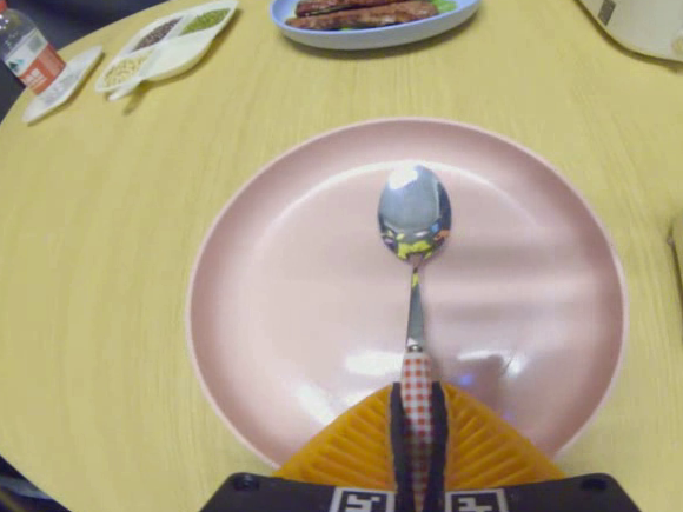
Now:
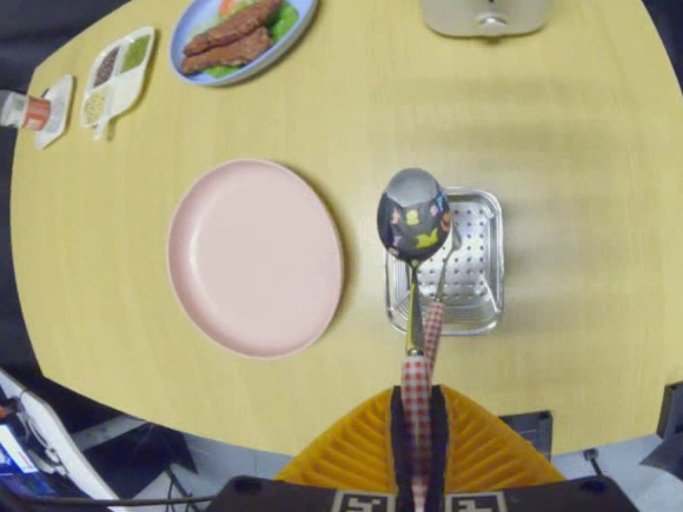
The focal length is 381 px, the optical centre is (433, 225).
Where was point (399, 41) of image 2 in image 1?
[586, 51]
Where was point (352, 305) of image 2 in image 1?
[616, 387]
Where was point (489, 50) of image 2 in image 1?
[674, 76]
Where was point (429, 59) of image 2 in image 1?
[625, 72]
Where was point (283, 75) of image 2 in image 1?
[444, 57]
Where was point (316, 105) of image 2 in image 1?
[504, 91]
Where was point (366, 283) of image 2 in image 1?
[637, 343]
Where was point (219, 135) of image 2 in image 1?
[335, 110]
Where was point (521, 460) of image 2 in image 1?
on the gripper
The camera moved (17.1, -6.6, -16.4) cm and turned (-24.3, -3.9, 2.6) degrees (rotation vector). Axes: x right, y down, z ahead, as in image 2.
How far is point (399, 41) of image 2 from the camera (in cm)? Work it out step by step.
In image 1: (586, 51)
Lens distortion: too large to triangulate
Depth by eye ≈ 33.4 cm
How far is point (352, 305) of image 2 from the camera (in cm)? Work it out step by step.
In image 1: (616, 387)
Lens distortion: too large to triangulate
Depth by eye ≈ 32.8 cm
